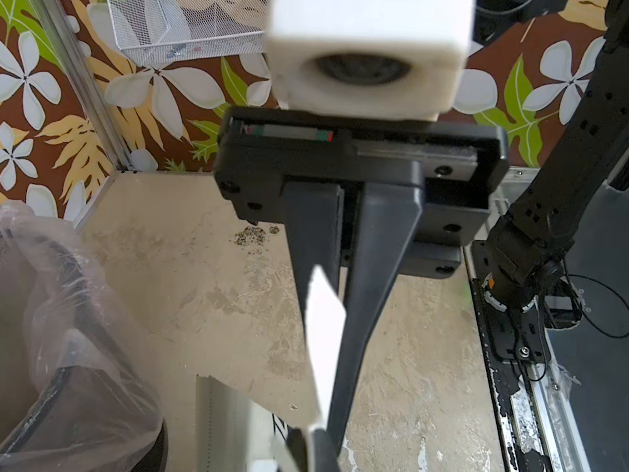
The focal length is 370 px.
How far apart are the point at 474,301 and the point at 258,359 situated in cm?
33.3

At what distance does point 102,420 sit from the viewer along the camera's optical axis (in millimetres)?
260

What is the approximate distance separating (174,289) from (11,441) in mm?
402

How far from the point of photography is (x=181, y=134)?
2.680 ft

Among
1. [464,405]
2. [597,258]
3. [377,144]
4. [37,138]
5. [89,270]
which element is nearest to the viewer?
[377,144]

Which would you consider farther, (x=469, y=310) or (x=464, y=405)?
(x=469, y=310)

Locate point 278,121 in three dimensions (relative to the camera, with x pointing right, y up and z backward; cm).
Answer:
(-1.3, 3.7, -13.1)

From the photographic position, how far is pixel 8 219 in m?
0.31

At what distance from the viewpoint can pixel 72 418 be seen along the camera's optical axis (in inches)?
9.52

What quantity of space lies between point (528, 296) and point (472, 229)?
1.473ft

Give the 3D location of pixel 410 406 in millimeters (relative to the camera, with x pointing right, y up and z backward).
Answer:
(123, -204, -477)

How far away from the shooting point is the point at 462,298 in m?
0.58

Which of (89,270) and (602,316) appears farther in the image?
(602,316)

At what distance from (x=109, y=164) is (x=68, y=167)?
12.5 centimetres

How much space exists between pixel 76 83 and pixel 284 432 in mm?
751

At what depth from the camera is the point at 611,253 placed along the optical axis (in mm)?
606

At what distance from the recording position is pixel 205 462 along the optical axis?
0.657 feet

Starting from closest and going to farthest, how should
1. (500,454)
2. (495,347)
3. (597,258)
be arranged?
1. (500,454)
2. (495,347)
3. (597,258)

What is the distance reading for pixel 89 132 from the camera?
772 mm

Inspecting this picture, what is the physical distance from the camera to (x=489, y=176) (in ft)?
0.43

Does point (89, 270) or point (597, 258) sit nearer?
point (89, 270)

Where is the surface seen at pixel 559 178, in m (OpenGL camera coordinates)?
(0.266, 0.059, -0.413)

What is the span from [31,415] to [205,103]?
64.2cm
